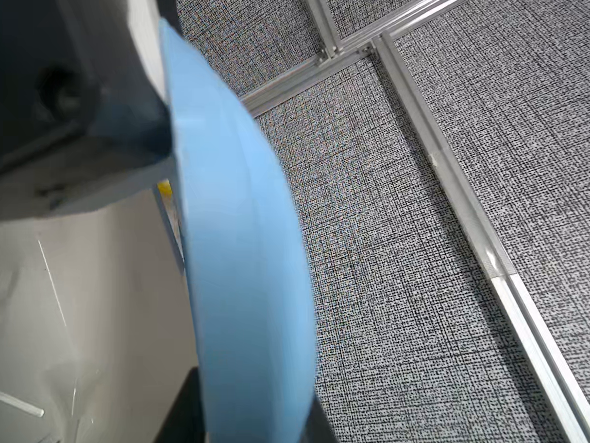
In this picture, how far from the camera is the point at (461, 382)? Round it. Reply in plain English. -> From the lens, the point at (461, 382) is about 18 in away.
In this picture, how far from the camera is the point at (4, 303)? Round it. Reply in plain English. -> From the lens, the point at (4, 303) is about 12 in away.
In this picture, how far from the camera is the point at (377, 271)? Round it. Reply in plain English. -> From the lens, the point at (377, 271) is about 22 in away.
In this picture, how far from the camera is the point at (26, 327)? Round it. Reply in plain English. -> From the lens, the point at (26, 327) is about 12 in away.
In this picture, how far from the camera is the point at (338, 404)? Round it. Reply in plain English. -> From the lens, the point at (338, 404) is about 20 in away.
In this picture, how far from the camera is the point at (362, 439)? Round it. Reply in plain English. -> From the lens, the point at (362, 439) is about 19 in away.
